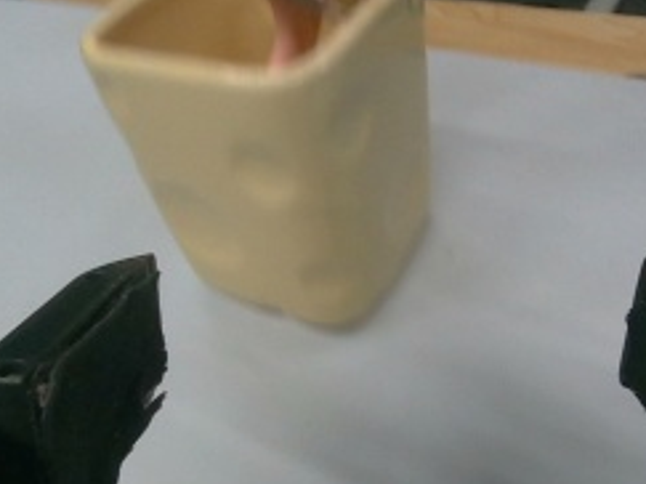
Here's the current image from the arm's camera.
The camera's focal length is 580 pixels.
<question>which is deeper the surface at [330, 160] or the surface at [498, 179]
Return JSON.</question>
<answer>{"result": "surface at [498, 179]"}</answer>
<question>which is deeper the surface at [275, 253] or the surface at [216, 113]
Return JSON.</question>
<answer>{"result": "surface at [275, 253]"}</answer>
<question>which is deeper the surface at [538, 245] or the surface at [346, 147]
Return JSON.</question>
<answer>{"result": "surface at [538, 245]"}</answer>
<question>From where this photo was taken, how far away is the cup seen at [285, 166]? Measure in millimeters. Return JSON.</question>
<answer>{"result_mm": 153}</answer>
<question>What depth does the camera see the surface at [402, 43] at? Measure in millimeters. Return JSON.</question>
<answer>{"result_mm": 167}</answer>
